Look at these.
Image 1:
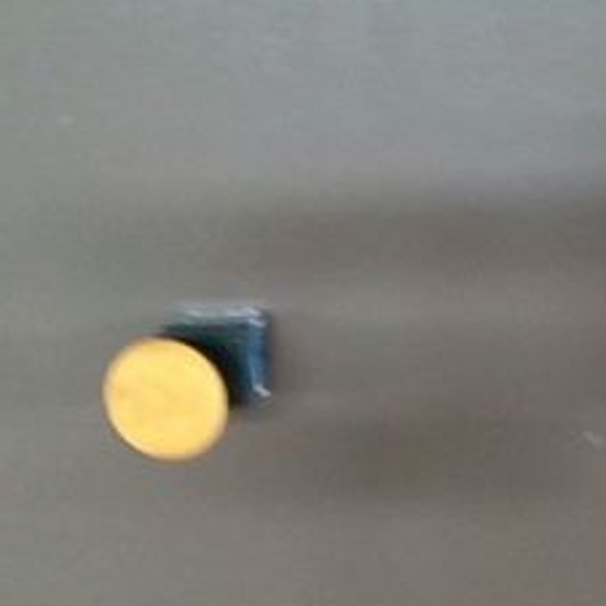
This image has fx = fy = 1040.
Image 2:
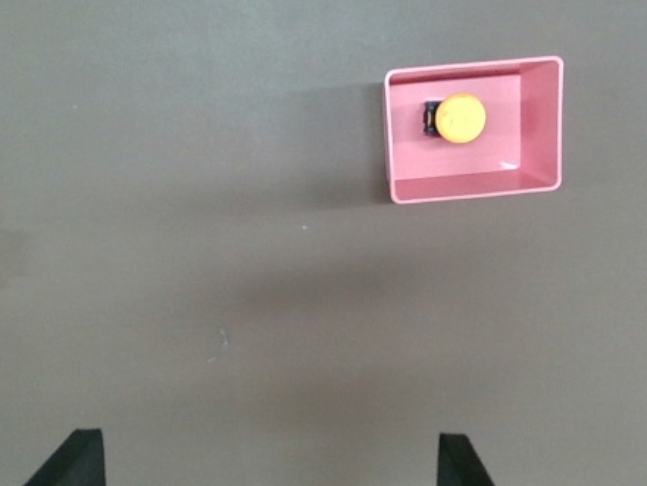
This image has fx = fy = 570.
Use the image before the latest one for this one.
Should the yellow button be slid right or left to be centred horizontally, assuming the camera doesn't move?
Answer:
right
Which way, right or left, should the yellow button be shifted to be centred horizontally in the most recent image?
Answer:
left
